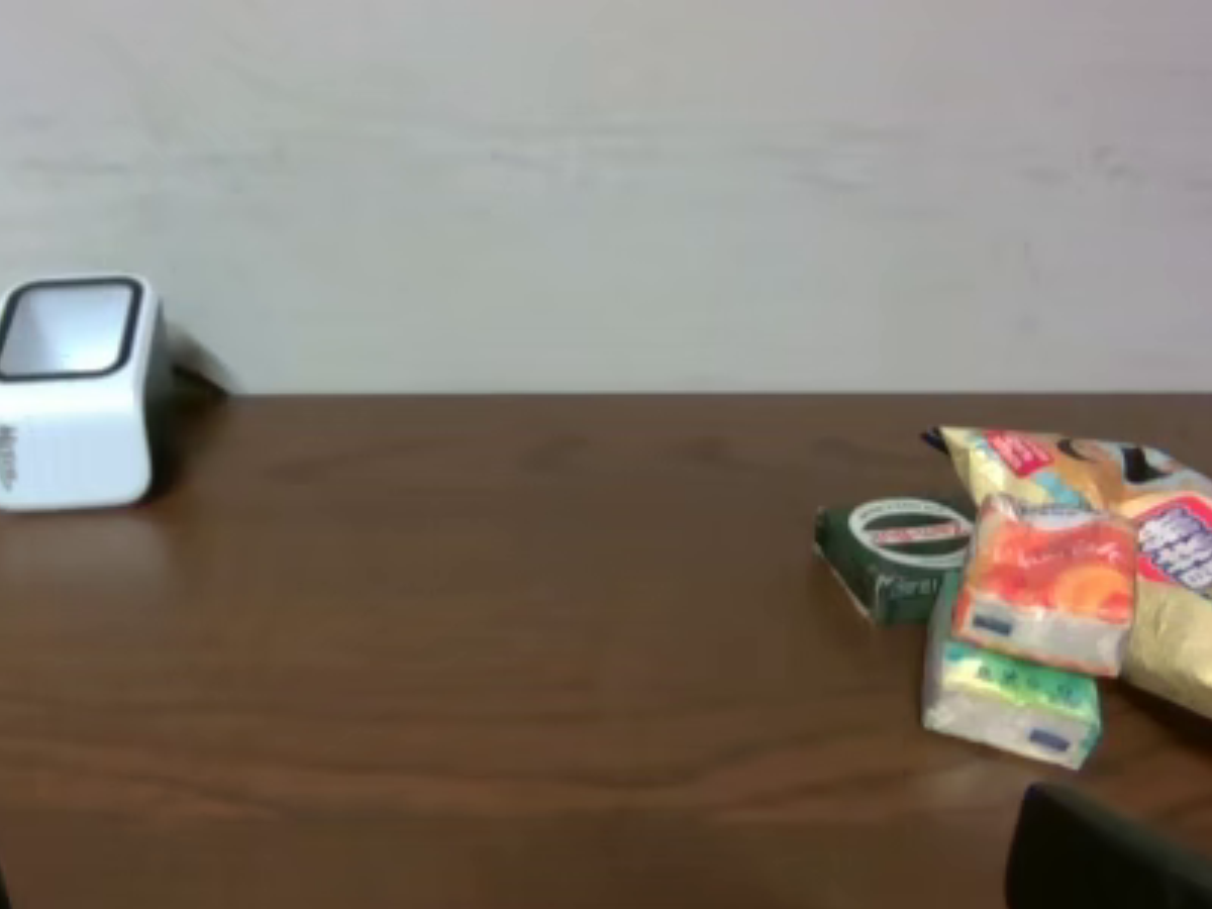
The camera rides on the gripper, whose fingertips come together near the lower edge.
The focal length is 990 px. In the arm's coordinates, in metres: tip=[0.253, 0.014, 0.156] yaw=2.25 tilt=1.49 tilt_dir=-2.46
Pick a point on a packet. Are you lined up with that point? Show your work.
Packet: pixel (1046, 601)
Spot straight below the gripper: below the image
Offset right in the image ~ 0.186 m
Offset up in the image ~ 0.212 m
Image right, in the arm's axes = (cos(yaw), sin(yaw)) = (cos(2.25), sin(2.25)) = (-0.628, 0.778)
Image up, in the arm's axes = (-sin(yaw), cos(yaw)) = (-0.778, -0.628)
Move = offset right * image right + offset up * image up = 0.186 * (-0.628, 0.778) + 0.212 * (-0.778, -0.628) = (-0.282, 0.012) m
Goal = tip + move = (0.253, 0.014) + (-0.282, 0.012) = (-0.029, 0.026) m
Distance to move = sqrt((-0.282)**2 + 0.012**2) = 0.282 m
Lined up (within 0.02 m)? 0.282 >= 0.02, so no
